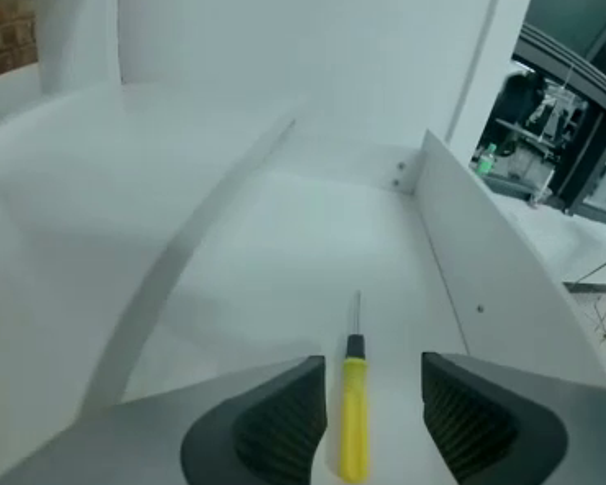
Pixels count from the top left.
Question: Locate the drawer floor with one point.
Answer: (293,238)

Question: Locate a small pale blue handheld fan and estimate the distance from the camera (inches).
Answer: I can't see the small pale blue handheld fan here.

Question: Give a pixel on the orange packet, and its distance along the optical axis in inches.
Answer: I can't answer that: there isn't an orange packet in the photo.

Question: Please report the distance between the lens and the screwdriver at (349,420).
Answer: ~5.6in

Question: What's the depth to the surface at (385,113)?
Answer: ~23.6in

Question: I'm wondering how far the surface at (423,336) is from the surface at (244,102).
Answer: ~28.0in

